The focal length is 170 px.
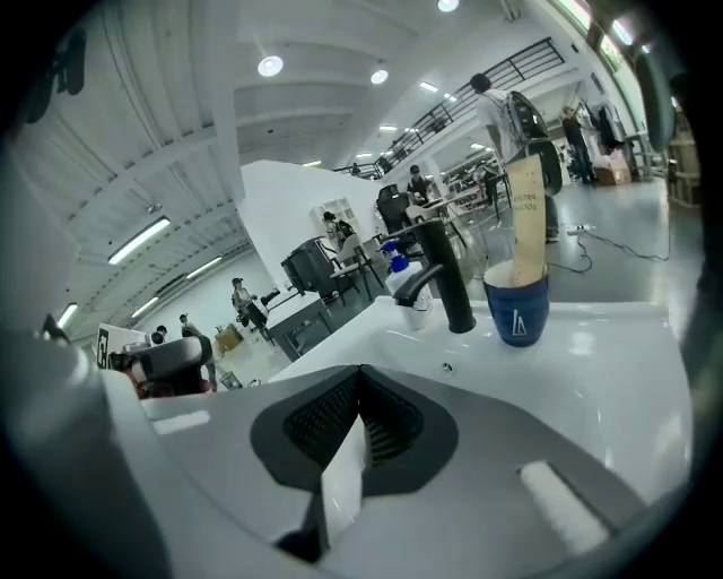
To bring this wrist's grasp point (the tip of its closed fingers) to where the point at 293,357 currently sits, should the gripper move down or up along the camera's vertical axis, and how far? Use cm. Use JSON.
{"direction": "down", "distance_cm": 45.0}

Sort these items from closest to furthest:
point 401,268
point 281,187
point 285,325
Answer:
point 401,268 → point 285,325 → point 281,187

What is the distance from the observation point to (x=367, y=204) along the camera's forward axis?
495.8cm

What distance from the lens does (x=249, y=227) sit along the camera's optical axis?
280.3cm

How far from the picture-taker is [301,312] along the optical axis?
1.101 meters

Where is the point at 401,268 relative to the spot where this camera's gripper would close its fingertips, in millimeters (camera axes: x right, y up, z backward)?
(79, 80, -179)

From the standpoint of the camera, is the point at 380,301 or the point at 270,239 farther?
the point at 270,239

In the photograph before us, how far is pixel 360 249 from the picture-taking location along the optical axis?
2.026 meters

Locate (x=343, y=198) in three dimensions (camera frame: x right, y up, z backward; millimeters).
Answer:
(-426, 2441, -4545)

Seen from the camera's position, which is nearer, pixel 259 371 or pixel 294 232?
pixel 259 371

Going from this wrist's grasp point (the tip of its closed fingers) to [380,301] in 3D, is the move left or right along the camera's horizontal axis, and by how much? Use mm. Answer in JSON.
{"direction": "right", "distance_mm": 70}

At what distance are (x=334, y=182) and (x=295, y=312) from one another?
459.8 centimetres

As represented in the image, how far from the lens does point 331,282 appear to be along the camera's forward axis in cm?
290.5

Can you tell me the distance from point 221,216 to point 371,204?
4.039m

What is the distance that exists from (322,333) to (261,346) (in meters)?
3.094

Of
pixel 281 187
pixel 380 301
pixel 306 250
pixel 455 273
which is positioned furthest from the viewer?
pixel 281 187

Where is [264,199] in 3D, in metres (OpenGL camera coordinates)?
(-2.142, 1.936, -3.383)

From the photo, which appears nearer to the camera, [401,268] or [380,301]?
[401,268]

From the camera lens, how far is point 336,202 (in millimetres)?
4360

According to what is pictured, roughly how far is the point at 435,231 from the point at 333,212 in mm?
4543

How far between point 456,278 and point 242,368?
3892 mm

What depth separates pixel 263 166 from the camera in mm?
3476

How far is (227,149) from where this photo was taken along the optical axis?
4.698 feet

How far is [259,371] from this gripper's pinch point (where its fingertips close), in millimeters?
3002

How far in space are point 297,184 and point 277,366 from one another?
4.138m

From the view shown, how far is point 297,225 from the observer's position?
3831mm

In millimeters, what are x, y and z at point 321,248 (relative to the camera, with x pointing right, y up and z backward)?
(-653, 632, -2898)
